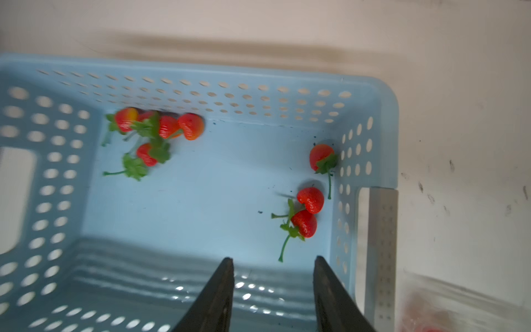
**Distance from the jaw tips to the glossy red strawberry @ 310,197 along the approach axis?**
90 mm

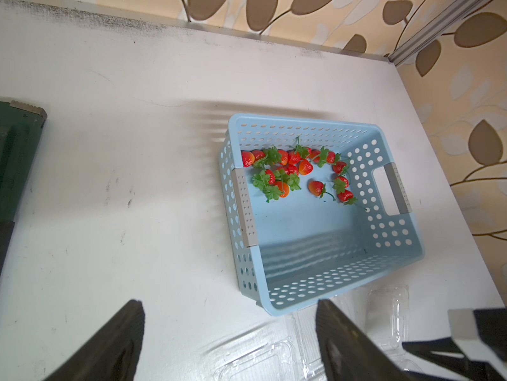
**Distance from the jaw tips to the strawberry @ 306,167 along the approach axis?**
283 mm

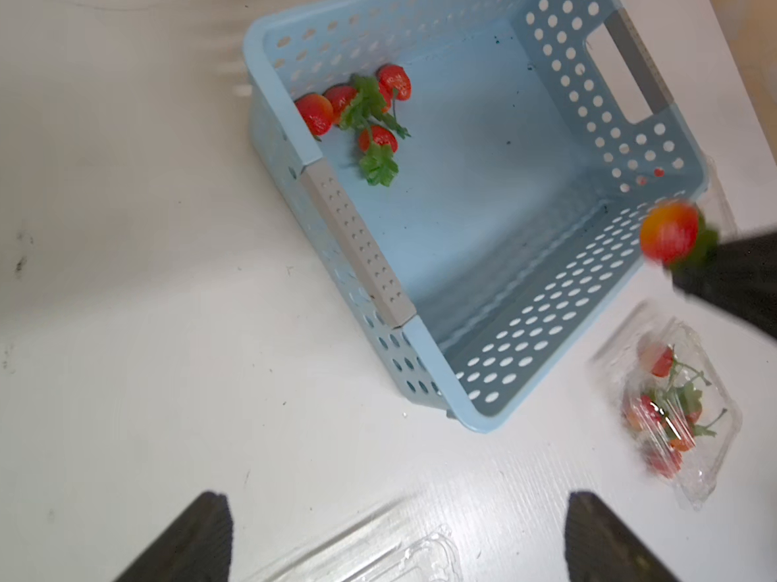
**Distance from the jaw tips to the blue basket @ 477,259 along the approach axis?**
231 mm

